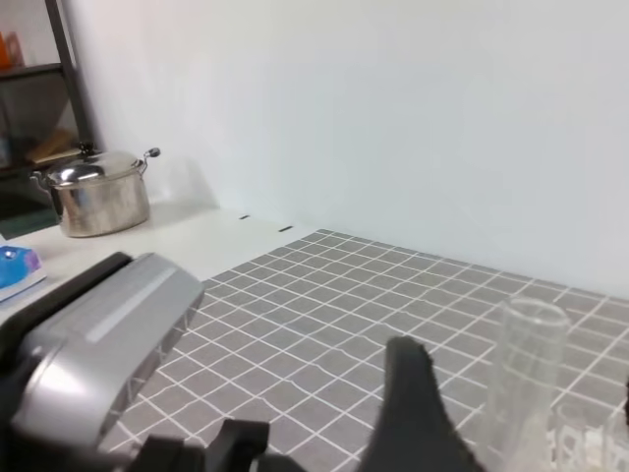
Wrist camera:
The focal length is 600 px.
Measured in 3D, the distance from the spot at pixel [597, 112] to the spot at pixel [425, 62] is 24 cm.
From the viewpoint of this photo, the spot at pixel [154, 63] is 133 cm away.
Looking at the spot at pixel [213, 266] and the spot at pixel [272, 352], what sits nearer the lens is the spot at pixel [272, 352].
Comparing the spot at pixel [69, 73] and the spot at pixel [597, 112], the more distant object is the spot at pixel [69, 73].
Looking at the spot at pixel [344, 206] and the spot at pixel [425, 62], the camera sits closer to the spot at pixel [425, 62].
